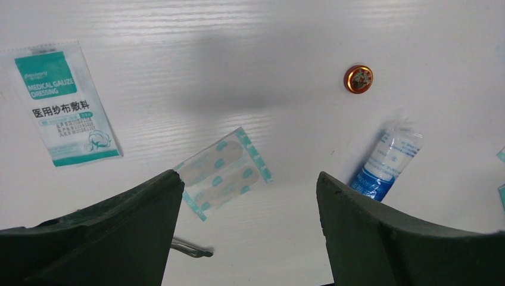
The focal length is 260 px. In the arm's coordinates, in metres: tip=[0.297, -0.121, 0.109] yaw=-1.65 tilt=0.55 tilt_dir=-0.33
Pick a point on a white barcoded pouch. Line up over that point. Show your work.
White barcoded pouch: pixel (46, 68)
Going straight down, the gripper lands at: (236, 127)
Error right in the image ≈ -0.147 m
Error up in the image ≈ 0.056 m
Image right, in the arm's axes = (cos(yaw), sin(yaw)) = (cos(-1.65), sin(-1.65)) = (-0.079, -0.997)
Image up, in the arm's axes = (-sin(yaw), cos(yaw)) = (0.997, -0.079)
Move = error right × image right + error up × image up = -0.147 × (-0.079, -0.997) + 0.056 × (0.997, -0.079) = (0.067, 0.142) m
Target = tip + move = (0.297, -0.121) + (0.067, 0.142) = (0.364, 0.021) m
Length of the move = √(0.067² + 0.142²) = 0.157 m
Lined up before the move (within 0.02 m)? 0.157 ≥ 0.02, so no
